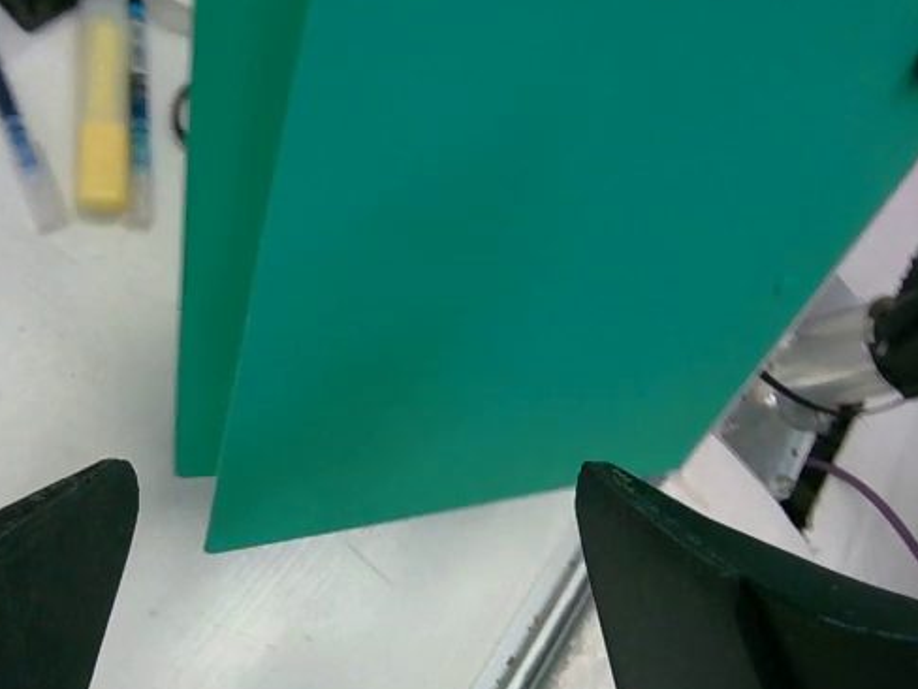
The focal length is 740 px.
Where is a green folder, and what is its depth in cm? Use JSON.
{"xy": [522, 192], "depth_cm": 19.0}
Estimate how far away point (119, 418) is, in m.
0.352
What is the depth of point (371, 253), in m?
0.185
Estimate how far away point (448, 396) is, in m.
0.237
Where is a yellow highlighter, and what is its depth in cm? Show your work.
Location: (104, 136)
Edges: (79, 104), (126, 104)
Size in pixels = 126 - 79 = 47 px
Real size ≈ 2.2 cm
Depth = focal length × real size / size in pixels = 740 × 2.2 / 47 = 34.6 cm
